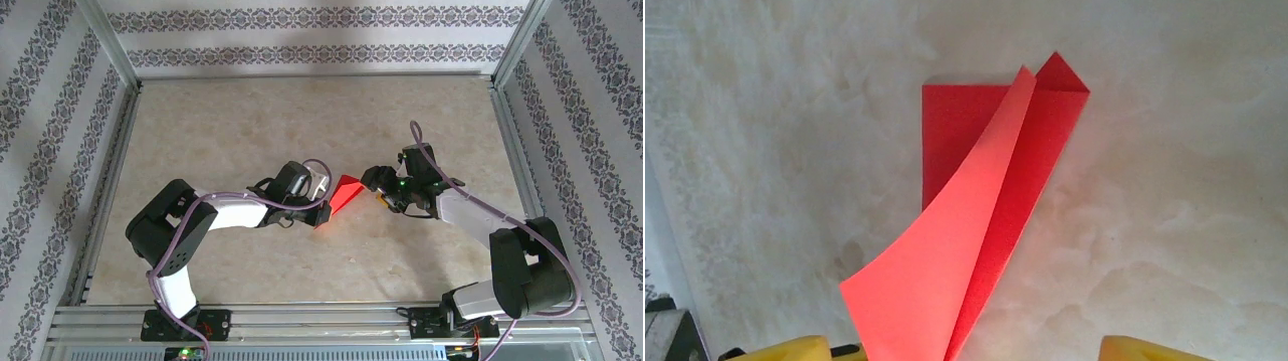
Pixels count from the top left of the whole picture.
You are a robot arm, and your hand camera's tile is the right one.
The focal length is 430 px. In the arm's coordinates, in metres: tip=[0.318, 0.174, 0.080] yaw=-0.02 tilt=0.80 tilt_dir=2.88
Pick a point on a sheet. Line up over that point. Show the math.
Sheet: at (1038, 150)
Spot straight below the gripper: (1113, 261)
Gap right in the picture ≈ -0.031 m
Gap up in the picture ≈ 0.034 m
Picture right, in the arm's axes = (cos(yaw), sin(yaw)) = (cos(-0.02), sin(-0.02)) = (1.000, -0.020)
Picture up, in the arm's axes = (-sin(yaw), cos(yaw)) = (0.020, 1.000)
Move = gap right × picture right + gap up × picture up = -0.031 × (1.000, -0.020) + 0.034 × (0.020, 1.000) = (-0.030, 0.035) m
Goal = tip + move = (0.318, 0.174) + (-0.030, 0.035) = (0.288, 0.209) m
Distance to move = √((-0.030)² + 0.035²) = 0.046 m
Lined up already (within 0.02 m)? 0.046 ≥ 0.02, so no
